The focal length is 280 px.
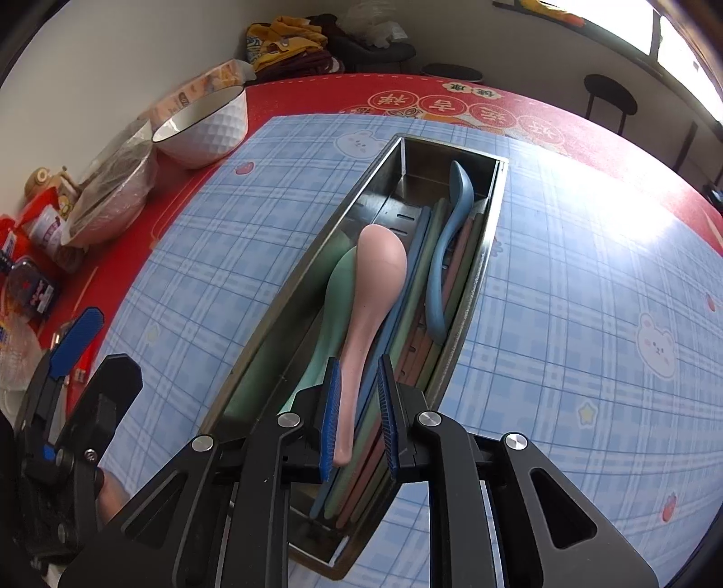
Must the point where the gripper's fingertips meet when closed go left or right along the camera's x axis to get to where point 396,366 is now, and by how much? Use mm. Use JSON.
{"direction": "right", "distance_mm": 21}

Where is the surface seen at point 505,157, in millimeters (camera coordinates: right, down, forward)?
(158, -152, 238)

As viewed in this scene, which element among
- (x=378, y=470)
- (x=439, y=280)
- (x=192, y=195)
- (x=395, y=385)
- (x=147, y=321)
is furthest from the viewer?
(x=192, y=195)

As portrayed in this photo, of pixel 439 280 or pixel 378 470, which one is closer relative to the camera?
pixel 378 470

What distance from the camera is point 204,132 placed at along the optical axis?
25.5 centimetres

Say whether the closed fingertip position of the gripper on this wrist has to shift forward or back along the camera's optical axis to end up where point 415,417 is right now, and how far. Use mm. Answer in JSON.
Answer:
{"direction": "back", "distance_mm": 51}

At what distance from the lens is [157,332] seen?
0.636 feet

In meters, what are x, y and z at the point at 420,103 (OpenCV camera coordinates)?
(0.089, -0.275, 0.314)

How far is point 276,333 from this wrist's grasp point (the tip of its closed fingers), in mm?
50

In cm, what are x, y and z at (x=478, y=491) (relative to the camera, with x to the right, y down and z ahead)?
(2.8, 4.4, 4.9)

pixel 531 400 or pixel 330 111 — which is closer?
pixel 531 400

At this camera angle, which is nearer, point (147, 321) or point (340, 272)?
point (340, 272)

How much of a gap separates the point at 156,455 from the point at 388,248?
0.732 ft

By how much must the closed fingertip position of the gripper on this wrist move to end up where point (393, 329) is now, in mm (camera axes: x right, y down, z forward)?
(20, -20, 33)

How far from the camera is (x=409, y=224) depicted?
205mm

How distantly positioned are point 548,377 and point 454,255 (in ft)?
0.33

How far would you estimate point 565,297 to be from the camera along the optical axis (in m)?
0.16

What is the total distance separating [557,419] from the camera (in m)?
0.12

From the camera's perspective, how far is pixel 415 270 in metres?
0.18

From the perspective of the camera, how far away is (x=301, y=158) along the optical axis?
272mm

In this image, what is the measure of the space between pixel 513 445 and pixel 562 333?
0.427 ft

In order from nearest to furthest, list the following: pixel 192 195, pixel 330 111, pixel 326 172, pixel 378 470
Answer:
pixel 378 470
pixel 326 172
pixel 192 195
pixel 330 111

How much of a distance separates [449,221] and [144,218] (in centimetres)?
37.1

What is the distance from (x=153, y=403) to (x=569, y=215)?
0.39 metres

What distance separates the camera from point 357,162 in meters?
0.26

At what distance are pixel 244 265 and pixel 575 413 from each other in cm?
26.2

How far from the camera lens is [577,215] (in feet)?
0.63
